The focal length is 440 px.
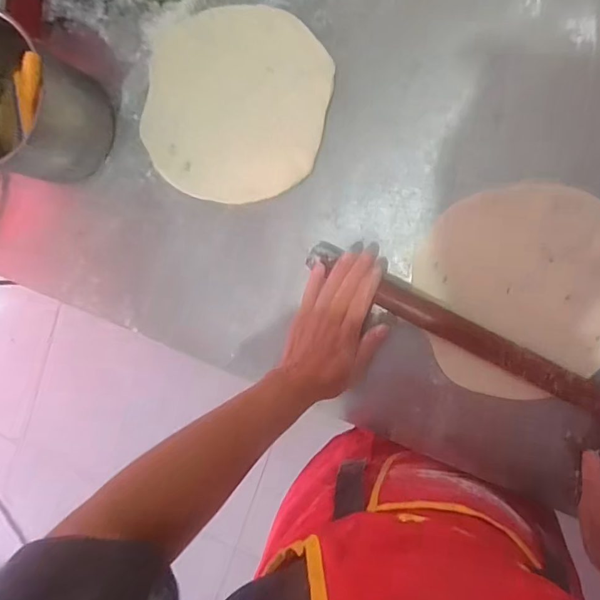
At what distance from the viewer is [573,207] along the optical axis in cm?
39.5

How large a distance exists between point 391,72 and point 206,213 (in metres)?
0.256

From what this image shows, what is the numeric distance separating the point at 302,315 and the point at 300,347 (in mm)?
34

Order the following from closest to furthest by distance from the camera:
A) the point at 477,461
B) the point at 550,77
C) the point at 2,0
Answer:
the point at 550,77 → the point at 477,461 → the point at 2,0

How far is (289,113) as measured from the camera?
0.493 meters

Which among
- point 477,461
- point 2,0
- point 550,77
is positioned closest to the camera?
point 550,77

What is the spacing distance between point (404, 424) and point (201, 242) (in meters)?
0.311

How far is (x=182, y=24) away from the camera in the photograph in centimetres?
52.4

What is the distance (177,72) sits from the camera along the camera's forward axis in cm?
53.0

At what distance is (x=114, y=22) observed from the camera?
0.561 metres

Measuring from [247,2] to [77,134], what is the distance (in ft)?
0.794

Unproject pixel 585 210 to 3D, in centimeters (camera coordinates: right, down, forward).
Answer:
(28.4, -8.9, 39.3)

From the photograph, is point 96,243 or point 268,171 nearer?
point 268,171

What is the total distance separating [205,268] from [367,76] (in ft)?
0.915

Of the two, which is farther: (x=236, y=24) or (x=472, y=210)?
(x=236, y=24)

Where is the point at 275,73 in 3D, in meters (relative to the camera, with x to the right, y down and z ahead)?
(-0.021, -0.249, 0.496)

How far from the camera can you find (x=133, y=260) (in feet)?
1.831

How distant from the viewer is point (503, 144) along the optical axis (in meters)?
0.421

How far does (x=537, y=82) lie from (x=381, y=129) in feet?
0.544

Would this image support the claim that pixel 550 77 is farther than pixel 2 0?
No

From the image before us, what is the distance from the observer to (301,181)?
1.617 feet

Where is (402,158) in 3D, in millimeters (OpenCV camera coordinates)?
(113, -152, 458)

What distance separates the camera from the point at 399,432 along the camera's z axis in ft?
1.595
